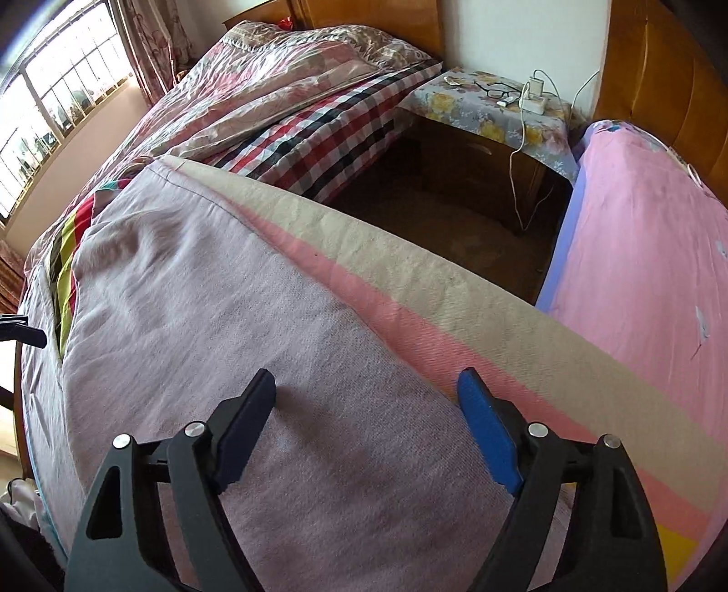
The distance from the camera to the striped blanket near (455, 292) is 0.147 m.
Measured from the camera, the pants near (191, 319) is 0.156 m away.
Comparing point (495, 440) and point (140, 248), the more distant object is point (140, 248).
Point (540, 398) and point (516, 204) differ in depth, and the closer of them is point (540, 398).
